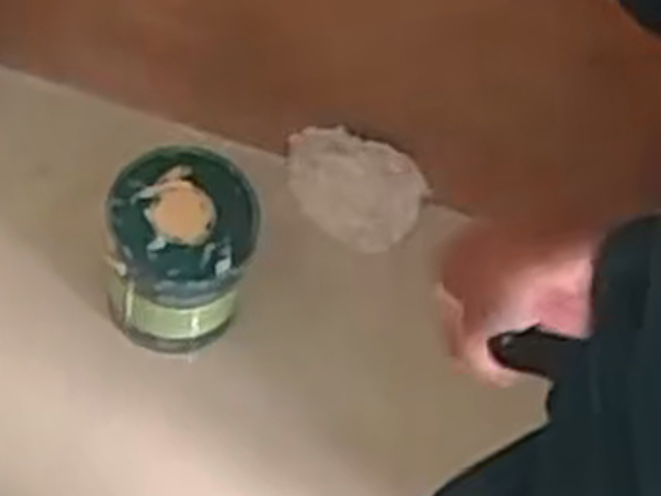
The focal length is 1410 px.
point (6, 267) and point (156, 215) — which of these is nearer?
point (156, 215)

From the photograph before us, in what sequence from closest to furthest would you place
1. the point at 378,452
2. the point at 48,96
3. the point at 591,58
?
the point at 591,58
the point at 378,452
the point at 48,96

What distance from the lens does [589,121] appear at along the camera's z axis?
1618mm

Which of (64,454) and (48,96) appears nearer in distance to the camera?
(64,454)

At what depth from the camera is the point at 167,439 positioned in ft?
5.51

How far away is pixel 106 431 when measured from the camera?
1662 mm

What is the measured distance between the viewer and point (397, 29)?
1592mm

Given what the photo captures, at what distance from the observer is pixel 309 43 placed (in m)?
1.63

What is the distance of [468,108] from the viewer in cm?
165.6

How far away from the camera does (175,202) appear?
160.7 centimetres

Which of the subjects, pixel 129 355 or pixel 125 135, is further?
pixel 125 135

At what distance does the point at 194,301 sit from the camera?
158.5 cm

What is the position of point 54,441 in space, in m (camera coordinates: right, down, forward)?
(-0.322, 0.226, 1.626)

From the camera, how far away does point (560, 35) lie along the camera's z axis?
1.55 metres

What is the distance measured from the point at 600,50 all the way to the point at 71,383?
72.6cm

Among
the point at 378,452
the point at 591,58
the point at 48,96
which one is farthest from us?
the point at 48,96

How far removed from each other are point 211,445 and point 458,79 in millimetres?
523

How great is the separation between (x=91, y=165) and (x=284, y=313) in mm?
352

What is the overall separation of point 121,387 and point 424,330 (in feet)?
1.30

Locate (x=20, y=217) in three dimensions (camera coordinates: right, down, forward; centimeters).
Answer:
(-41.0, -4.0, 183.3)

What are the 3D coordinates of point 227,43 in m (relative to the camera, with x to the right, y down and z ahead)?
(-0.123, -0.244, 1.663)

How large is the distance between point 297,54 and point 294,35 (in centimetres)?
2.8

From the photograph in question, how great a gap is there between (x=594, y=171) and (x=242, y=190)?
16.08 inches
